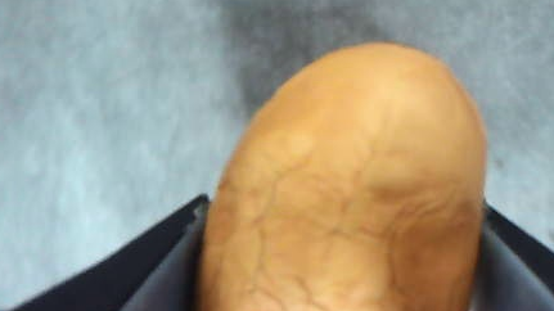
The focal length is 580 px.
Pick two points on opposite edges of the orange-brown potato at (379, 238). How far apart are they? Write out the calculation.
Physical size ≈ 4.9 cm
Edge pixels: (209, 212), (476, 253)
Apparent size = √((476 − 209)² + (253 − 212)²) = 270 px
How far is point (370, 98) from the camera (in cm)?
9.9
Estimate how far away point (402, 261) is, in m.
0.091
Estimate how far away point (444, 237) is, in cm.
9.6
